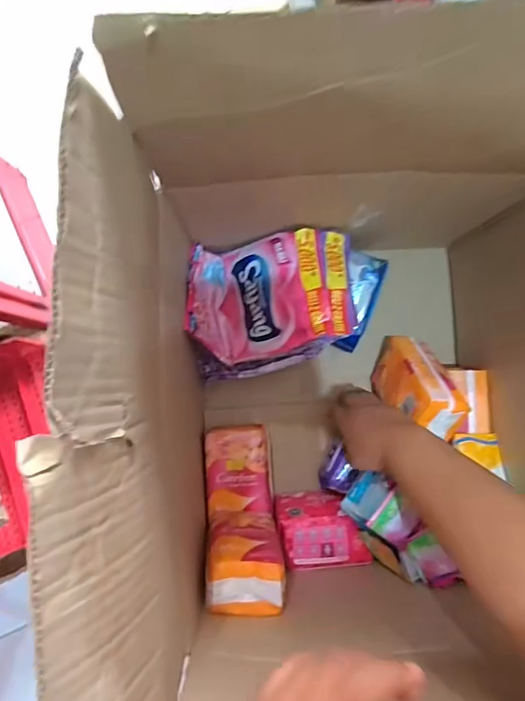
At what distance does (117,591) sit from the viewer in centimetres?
24.5

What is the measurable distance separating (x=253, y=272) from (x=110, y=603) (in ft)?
1.274

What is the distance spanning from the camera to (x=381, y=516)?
0.446m

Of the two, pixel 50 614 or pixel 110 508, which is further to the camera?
pixel 110 508

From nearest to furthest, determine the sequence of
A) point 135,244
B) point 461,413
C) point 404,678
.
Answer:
point 404,678 → point 135,244 → point 461,413

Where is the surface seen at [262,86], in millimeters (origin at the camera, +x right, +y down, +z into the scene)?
(0, -156, 261)

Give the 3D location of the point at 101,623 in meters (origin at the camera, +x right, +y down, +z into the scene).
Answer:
(-0.085, 0.144, 0.232)

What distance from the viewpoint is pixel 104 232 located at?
246mm

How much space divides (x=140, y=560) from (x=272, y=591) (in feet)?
0.697

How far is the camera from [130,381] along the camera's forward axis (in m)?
0.280

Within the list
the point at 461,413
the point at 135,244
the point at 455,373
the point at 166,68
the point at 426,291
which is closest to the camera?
the point at 166,68

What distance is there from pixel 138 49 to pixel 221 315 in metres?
0.344

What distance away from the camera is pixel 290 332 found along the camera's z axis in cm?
50.2

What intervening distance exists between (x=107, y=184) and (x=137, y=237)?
0.055 meters

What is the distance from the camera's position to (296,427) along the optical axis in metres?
0.931

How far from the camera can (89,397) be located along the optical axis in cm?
23.3

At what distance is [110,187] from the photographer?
25.4 centimetres

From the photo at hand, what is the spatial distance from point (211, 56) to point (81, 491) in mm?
243

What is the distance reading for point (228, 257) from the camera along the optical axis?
0.579 m

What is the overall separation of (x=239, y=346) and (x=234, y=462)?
0.146 m

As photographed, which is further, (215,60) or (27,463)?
(215,60)

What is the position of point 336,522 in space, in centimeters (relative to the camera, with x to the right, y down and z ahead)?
(9.0, 20.8, 53.3)

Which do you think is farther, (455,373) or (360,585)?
(455,373)
